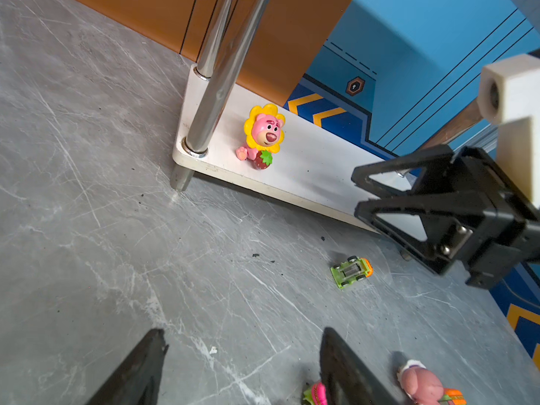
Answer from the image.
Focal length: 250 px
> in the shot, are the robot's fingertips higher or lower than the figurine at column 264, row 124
lower
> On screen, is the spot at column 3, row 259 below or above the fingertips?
above
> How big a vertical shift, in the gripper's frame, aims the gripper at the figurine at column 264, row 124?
up by 34 millimetres
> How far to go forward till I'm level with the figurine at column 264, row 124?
225 millimetres
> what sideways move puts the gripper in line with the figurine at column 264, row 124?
right by 29 millimetres
